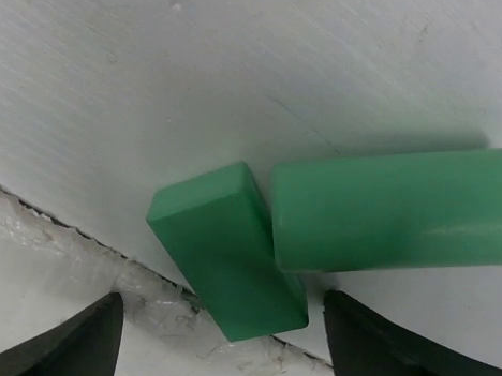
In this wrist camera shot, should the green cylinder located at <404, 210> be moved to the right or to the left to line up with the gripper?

left

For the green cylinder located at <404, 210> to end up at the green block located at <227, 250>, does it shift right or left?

left

